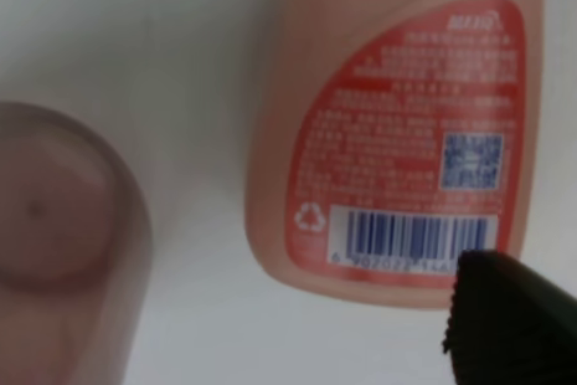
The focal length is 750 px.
Question: How far do I shift left or right to line up with the cup seen at column 17, row 214? Roughly is fine.
Answer: 4 cm to the left.

Question: What's the depth of the cup seen at column 17, row 214 in this frame? Roughly is fine.
Answer: About 18 cm.

